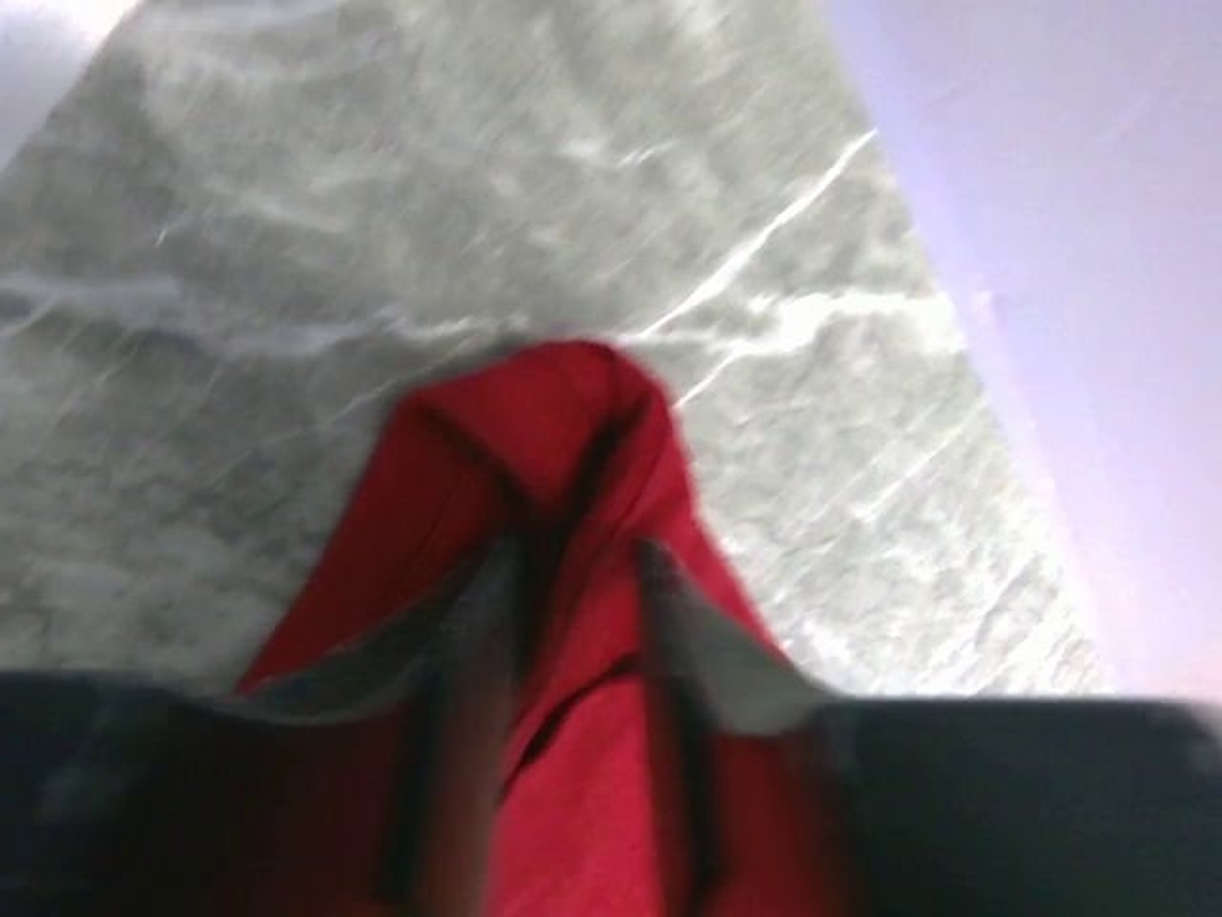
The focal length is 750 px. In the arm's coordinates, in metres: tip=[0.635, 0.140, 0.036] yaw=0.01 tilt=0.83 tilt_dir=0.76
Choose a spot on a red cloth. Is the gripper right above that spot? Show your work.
Red cloth: at (554, 444)
Where the gripper would land: (578, 552)
Error right in the picture ≈ -0.006 m
Error up in the picture ≈ 0.025 m
Picture right, in the arm's axes = (cos(yaw), sin(yaw)) = (cos(0.01), sin(0.01)) = (1.000, 0.010)
Picture up, in the arm's axes = (-sin(yaw), cos(yaw)) = (-0.010, 1.000)
Move = error right × picture right + error up × picture up = -0.006 × (1.000, 0.010) + 0.025 × (-0.010, 1.000) = (-0.006, 0.025) m
Target = tip + move = (0.635, 0.140) + (-0.006, 0.025) = (0.629, 0.165) m
Length of the move = √((-0.006)² + 0.025²) = 0.026 m
Lined up (within 0.02 m)? 0.026 ≥ 0.02, so no
